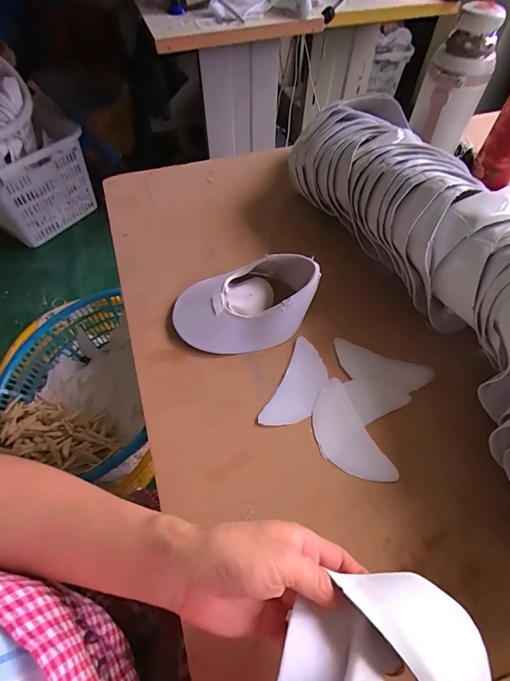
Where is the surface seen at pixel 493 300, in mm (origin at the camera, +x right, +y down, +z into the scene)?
(221, -37, 336)

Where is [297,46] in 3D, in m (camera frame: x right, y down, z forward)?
(0.160, -1.118, 1.375)

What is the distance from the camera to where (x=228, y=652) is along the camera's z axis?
271 mm

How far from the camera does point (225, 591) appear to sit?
209mm

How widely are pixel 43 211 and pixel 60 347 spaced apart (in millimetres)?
1104

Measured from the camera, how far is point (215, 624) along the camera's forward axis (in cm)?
21.2

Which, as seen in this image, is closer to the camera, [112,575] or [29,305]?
[112,575]

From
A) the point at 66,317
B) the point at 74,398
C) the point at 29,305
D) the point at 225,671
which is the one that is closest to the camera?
the point at 225,671

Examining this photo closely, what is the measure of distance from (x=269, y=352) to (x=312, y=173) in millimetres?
272

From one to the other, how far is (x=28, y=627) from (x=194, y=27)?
1.434m

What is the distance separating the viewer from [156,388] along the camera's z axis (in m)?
0.381

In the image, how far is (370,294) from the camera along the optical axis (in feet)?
1.618

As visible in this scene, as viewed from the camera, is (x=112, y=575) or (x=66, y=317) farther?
(x=66, y=317)

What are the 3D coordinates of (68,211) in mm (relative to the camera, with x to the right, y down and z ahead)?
(-1023, -709, 1982)

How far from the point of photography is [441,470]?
1.109 ft

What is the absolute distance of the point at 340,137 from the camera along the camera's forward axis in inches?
18.61

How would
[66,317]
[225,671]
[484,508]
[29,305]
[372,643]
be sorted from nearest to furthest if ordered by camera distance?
[372,643], [225,671], [484,508], [66,317], [29,305]

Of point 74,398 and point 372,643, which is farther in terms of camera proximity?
point 74,398

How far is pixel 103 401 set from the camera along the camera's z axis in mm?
966

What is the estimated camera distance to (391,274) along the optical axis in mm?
477

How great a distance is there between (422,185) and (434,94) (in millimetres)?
215

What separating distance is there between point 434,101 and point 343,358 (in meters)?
0.391

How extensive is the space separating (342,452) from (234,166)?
517mm
